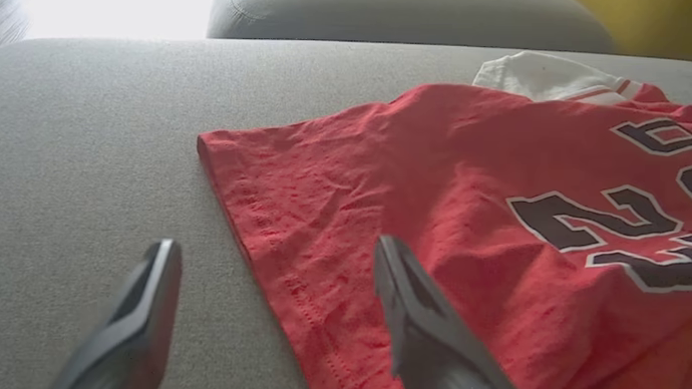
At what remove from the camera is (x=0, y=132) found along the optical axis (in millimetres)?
287

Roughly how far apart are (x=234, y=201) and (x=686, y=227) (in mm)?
226

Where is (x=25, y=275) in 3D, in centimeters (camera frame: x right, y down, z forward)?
(-14.6, 3.7, 20.6)

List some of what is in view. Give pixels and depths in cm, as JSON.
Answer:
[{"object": "garment", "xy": [536, 229], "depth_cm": 25.4}]

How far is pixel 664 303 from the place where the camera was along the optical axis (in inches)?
8.29

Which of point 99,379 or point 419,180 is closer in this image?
point 99,379

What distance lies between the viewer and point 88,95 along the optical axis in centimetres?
32.9

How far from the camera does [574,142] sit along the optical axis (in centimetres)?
29.1

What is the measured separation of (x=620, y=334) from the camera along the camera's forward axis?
20.2 centimetres

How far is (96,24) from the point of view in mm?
1329

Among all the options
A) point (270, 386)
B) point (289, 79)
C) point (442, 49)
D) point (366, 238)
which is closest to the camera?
point (270, 386)

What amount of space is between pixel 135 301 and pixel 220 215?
16.7cm

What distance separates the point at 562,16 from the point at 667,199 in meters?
0.518

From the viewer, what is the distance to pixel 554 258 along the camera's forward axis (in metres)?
0.222

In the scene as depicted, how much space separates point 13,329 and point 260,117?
191mm

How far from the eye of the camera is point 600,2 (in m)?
0.790

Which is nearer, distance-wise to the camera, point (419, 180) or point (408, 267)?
point (408, 267)

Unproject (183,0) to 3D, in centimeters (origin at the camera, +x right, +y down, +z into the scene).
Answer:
(-53.9, -64.6, 154.7)
